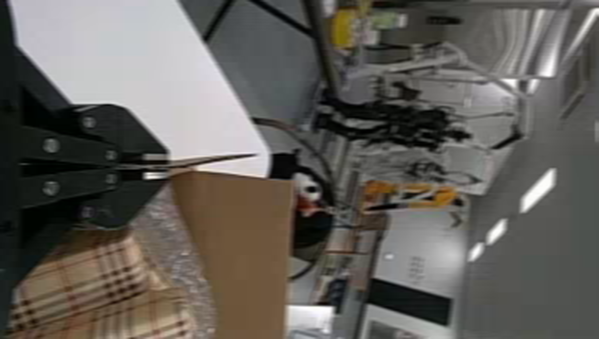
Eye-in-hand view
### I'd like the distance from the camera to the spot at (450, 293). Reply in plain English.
I'd estimate 8.37 m.

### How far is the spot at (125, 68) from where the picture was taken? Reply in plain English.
Somewhere near 0.31 m.

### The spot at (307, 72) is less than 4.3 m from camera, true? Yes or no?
Yes

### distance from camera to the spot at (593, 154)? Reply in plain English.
I'd estimate 3.52 m.

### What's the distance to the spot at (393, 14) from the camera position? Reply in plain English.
The camera is 1.17 m from the spot at (393, 14).

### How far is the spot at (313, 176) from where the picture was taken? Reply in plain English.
I'd say 1.20 m.

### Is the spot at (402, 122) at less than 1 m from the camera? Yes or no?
No

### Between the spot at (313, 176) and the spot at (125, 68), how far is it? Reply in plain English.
approx 0.92 m

